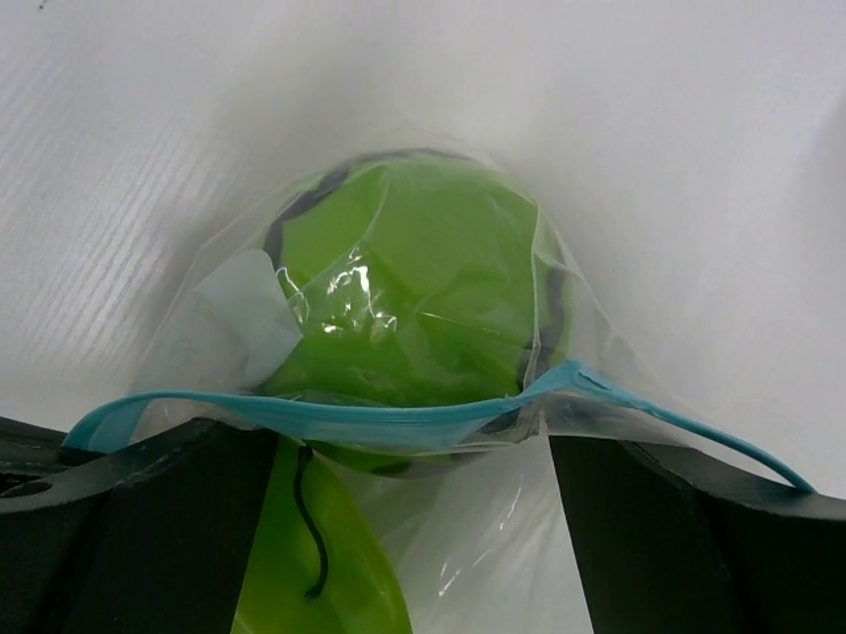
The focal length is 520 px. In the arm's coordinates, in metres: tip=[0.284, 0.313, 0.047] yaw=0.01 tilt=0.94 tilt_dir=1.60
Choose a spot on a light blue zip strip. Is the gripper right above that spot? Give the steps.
Light blue zip strip: pixel (427, 428)
Where the gripper would land: (410, 391)
Gap right in the picture ≈ 0.005 m
Gap up in the picture ≈ -0.003 m
Picture right, in the arm's axes = (cos(yaw), sin(yaw)) = (cos(0.01), sin(0.01)) = (1.000, 0.010)
Picture up, in the arm's axes = (-sin(yaw), cos(yaw)) = (-0.010, 1.000)
Move = gap right * picture right + gap up * picture up = 0.005 * (1.000, 0.010) + (-0.003) * (-0.010, 1.000) = (0.005, -0.003) m
Target = tip + move = (0.284, 0.313) + (0.005, -0.003) = (0.289, 0.310) m
Distance to move = sqrt(0.005^2 + (-0.003)^2) = 0.006 m
Lined up (within 0.02 m)? 0.006 < 0.02, so yes
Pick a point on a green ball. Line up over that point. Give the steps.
Green ball: pixel (421, 296)
Where the gripper would land: (410, 391)
Gap right in the picture ≈ 0.003 m
Gap up in the picture ≈ 0.022 m
Picture right, in the arm's axes = (cos(yaw), sin(yaw)) = (cos(0.01), sin(0.01)) = (1.000, 0.010)
Picture up, in the arm's axes = (-sin(yaw), cos(yaw)) = (-0.010, 1.000)
Move = gap right * picture right + gap up * picture up = 0.003 * (1.000, 0.010) + 0.022 * (-0.010, 1.000) = (0.003, 0.022) m
Target = tip + move = (0.284, 0.313) + (0.003, 0.022) = (0.287, 0.335) m
Distance to move = sqrt(0.003^2 + 0.022^2) = 0.022 m
Already lined up (within 0.02 m)? 0.022 >= 0.02, so no
